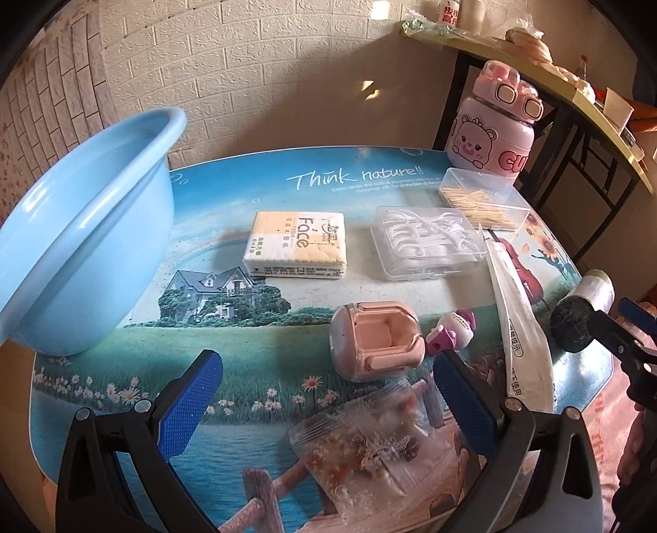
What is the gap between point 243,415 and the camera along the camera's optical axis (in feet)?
0.370

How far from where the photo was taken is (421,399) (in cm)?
12.1

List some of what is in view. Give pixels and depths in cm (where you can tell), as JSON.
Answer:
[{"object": "small pink toy", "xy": [452, 334], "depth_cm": 12.3}, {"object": "toothpick box", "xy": [481, 197], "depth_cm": 22.1}, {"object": "picture-printed table", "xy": [255, 328], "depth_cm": 14.4}, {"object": "pink case", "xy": [378, 340], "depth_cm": 11.6}, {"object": "clear snack bag", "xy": [370, 447]}, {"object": "long white packet", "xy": [522, 328], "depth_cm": 13.1}]

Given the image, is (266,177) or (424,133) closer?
(266,177)

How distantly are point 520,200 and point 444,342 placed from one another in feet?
0.896

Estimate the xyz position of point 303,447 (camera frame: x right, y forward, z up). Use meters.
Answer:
(-0.012, 0.102, -0.082)

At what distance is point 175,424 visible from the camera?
0.202 feet

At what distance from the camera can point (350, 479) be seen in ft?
0.283

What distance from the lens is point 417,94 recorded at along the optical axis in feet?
2.056

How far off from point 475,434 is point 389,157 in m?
0.295

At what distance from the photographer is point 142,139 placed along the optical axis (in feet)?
0.559

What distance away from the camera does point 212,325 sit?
143mm

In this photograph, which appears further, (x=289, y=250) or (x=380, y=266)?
(x=380, y=266)

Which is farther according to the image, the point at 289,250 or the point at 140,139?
the point at 140,139

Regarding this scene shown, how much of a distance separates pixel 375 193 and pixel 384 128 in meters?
0.680

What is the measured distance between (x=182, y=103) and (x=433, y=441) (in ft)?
2.922

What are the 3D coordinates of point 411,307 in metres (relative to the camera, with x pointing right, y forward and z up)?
(0.054, 0.156, -0.019)

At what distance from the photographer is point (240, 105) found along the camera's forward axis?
592 mm
